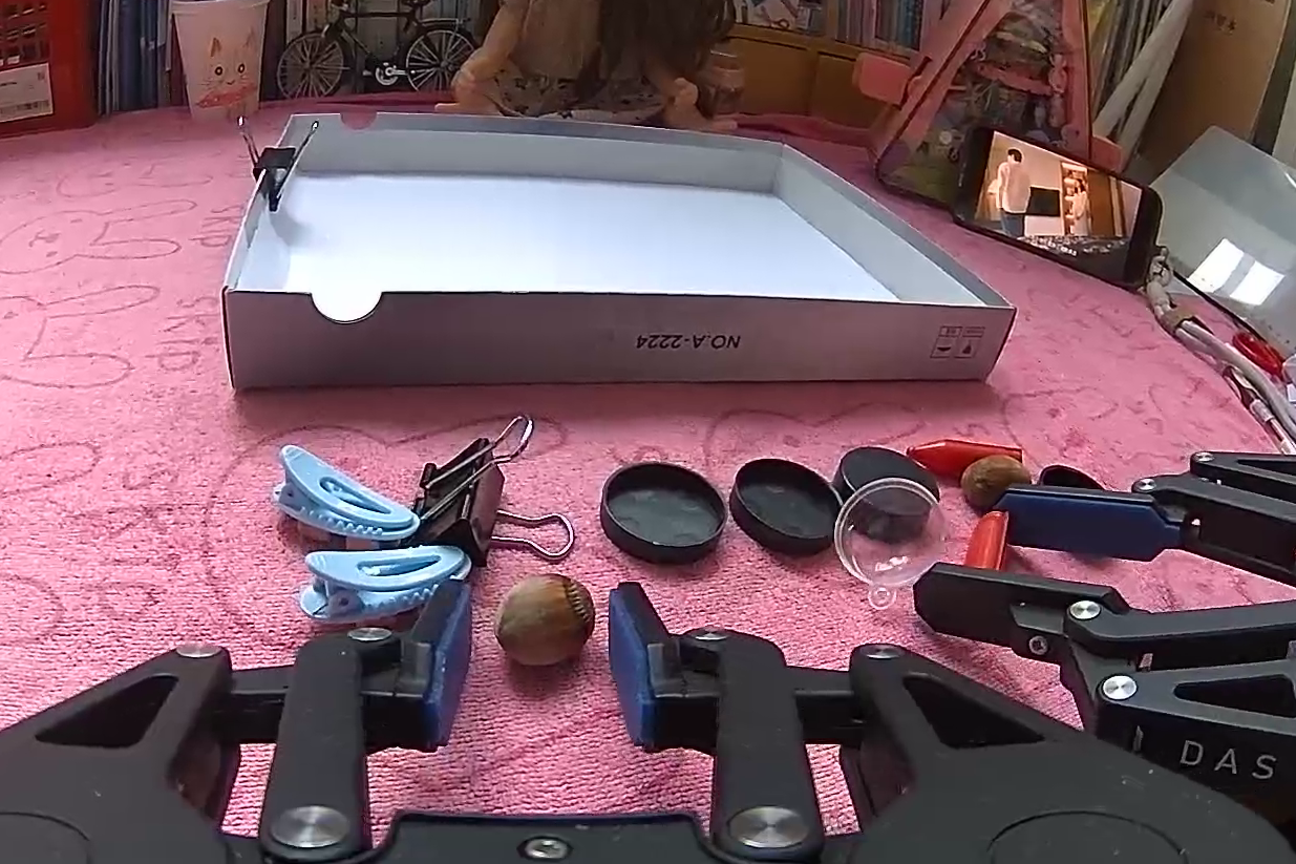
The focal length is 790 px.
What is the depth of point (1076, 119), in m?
0.451
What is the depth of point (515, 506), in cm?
20.6
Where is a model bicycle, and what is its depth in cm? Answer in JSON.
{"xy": [430, 49], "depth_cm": 59.1}
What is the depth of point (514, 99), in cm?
55.0
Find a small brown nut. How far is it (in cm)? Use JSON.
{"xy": [547, 618], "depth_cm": 15.9}
